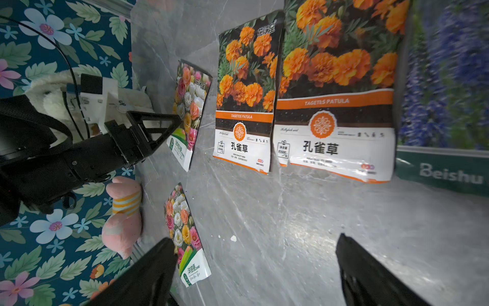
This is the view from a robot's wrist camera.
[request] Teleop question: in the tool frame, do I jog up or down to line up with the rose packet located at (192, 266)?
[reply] Down
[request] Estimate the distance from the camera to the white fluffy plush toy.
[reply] Roughly 291mm
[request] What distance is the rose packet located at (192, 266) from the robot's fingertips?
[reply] Roughly 318mm
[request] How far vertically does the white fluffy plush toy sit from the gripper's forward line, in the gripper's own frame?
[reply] Up by 45mm
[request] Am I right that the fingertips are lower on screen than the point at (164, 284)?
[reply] No
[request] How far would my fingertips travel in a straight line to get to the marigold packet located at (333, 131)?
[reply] Roughly 120mm
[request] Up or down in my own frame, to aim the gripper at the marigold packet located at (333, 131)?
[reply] Up
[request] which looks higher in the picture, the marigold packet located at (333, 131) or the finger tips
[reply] The marigold packet located at (333, 131)
